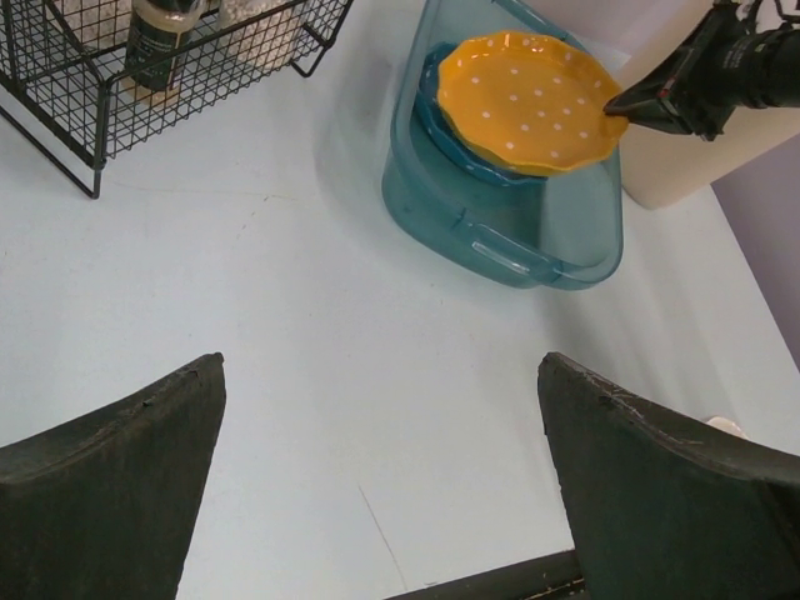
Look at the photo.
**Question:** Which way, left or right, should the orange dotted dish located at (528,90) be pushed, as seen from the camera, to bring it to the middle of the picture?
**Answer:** left

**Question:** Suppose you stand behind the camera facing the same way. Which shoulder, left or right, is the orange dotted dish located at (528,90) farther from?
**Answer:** left

